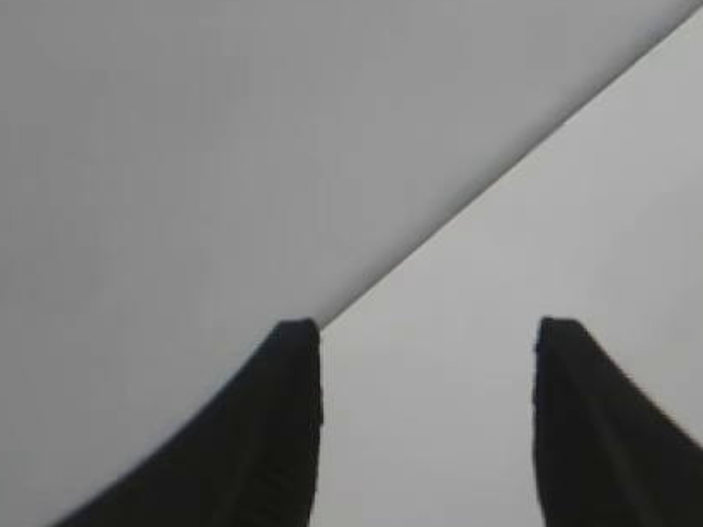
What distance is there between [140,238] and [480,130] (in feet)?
0.608

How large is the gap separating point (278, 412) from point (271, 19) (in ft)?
0.890

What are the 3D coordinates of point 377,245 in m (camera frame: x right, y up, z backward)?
(0.014, 0.010, -0.467)

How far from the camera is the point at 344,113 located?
0.400 m

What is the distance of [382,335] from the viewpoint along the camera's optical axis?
447 millimetres

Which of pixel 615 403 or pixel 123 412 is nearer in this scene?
pixel 615 403

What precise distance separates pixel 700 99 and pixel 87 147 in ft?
1.000

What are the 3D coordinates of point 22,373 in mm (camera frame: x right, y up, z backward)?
(-134, -44, -384)

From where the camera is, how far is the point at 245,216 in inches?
16.00

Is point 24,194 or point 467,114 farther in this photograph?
point 467,114

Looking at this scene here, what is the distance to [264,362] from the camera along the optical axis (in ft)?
0.353

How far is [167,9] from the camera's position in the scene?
0.316m

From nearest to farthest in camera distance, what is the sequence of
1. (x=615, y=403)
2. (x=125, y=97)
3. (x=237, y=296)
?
(x=615, y=403), (x=125, y=97), (x=237, y=296)

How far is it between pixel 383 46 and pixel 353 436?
0.597 ft

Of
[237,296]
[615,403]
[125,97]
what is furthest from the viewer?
[237,296]

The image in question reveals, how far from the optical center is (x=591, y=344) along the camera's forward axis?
0.361 feet

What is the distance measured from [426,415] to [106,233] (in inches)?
6.46

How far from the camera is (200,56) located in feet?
1.100

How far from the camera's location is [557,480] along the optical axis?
0.109m

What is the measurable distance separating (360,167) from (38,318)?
0.514 feet

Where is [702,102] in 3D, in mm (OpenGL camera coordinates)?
(183, 84, -443)

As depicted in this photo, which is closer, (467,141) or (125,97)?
(125,97)

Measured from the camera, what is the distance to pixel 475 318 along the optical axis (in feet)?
1.413
